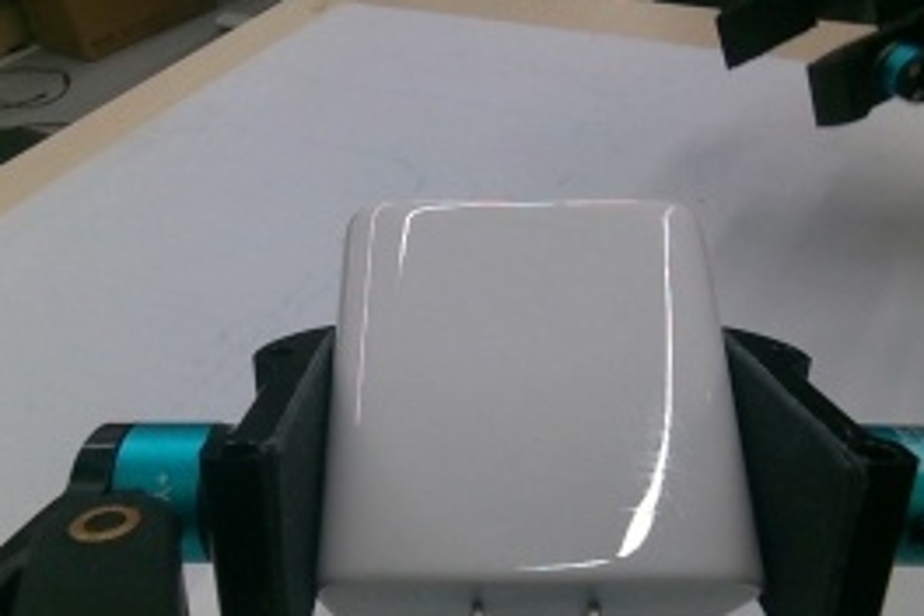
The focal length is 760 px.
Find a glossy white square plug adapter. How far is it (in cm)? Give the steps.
Position in the image: (540, 488)
Opposite edges: (334, 413), (733, 413)
Size in the image = 733 - 334 = 399 px
Real size ≈ 4.1 cm
Distance from the camera = focal length · real size / size in the image = 760 · 4.1 / 399 = 7.8 cm
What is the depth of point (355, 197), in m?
0.39
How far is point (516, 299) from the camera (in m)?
0.08
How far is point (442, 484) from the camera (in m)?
0.07
